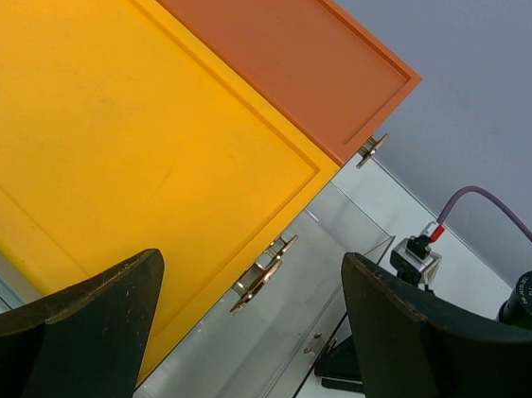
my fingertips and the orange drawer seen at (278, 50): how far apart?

It's 185 mm.

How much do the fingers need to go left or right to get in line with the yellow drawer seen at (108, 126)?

Something like 73 mm to the left.

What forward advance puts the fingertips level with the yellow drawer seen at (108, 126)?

Looks like 70 mm.

